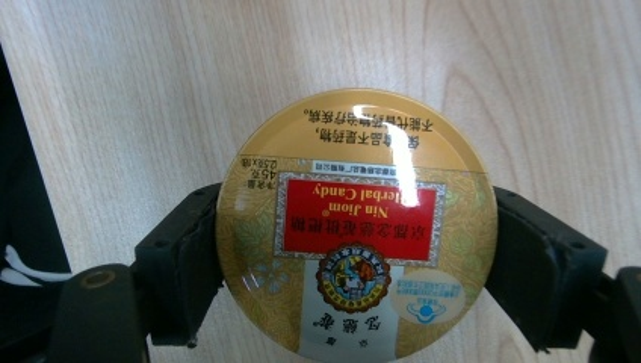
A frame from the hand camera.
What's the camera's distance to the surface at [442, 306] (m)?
0.083 m
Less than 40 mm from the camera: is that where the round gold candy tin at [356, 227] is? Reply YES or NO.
NO
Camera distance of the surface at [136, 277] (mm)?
63 mm
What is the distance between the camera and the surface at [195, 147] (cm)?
10.2 cm
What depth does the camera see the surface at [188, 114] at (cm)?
10.1 cm
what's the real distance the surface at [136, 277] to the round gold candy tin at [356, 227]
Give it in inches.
1.8 in
